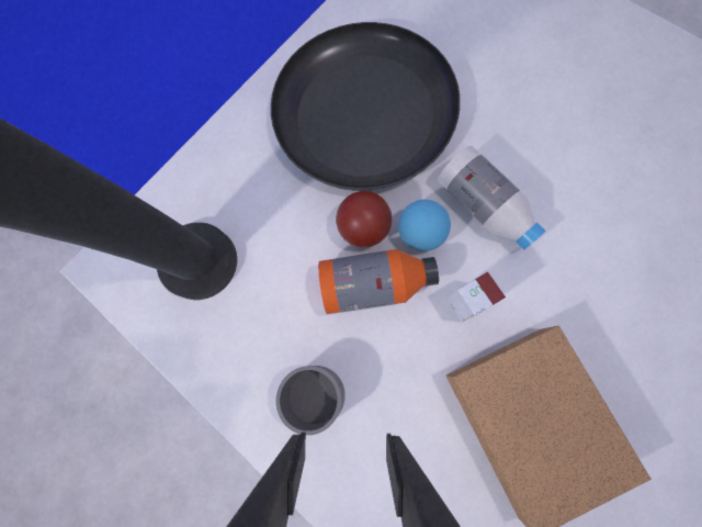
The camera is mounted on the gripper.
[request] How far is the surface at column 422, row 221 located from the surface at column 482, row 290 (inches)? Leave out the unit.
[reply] 3.6
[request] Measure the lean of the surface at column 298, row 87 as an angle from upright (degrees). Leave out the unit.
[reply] 65
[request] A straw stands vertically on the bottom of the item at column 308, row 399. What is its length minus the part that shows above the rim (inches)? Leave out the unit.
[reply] 1.7
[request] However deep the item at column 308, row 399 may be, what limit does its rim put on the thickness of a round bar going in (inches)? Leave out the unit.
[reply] 2.2
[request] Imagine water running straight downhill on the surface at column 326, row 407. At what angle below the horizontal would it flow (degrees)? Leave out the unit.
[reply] 0
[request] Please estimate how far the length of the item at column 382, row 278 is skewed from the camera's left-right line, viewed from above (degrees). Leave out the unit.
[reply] 8
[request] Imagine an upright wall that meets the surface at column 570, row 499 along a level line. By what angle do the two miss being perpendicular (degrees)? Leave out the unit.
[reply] 0
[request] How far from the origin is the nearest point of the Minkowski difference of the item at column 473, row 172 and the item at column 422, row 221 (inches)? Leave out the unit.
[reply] 0.9
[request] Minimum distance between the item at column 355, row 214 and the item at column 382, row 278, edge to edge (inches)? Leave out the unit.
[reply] 0.3
